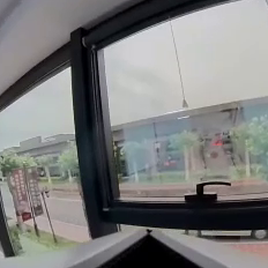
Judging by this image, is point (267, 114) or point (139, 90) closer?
point (267, 114)

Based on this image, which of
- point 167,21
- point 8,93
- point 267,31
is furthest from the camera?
point 8,93

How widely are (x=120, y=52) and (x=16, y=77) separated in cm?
92.4

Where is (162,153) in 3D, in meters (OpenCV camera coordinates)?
(0.110, 0.074, 0.666)

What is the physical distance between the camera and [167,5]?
0.593 metres

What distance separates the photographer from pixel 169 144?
65.1 centimetres

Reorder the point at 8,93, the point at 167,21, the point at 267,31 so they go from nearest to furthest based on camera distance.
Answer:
the point at 267,31, the point at 167,21, the point at 8,93

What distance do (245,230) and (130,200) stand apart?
0.460 meters

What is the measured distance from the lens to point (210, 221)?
0.521 m

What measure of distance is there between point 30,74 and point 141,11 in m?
0.881

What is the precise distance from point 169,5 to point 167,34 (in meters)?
0.116

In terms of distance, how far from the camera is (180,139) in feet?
2.058

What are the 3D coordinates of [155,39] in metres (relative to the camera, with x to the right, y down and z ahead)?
(0.081, -0.385, 0.662)

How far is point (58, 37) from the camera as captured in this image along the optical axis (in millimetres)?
843

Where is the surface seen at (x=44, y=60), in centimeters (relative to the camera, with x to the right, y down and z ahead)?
(-57.2, -46.5, 101.7)

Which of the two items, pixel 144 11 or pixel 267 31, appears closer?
pixel 267 31

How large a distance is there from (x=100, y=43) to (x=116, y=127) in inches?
15.90

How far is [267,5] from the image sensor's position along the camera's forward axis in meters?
0.437

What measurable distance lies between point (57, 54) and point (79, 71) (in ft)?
1.039

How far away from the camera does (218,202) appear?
529mm

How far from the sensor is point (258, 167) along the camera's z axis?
1.606 feet

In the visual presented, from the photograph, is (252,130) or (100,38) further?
(100,38)

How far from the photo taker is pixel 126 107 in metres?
0.741
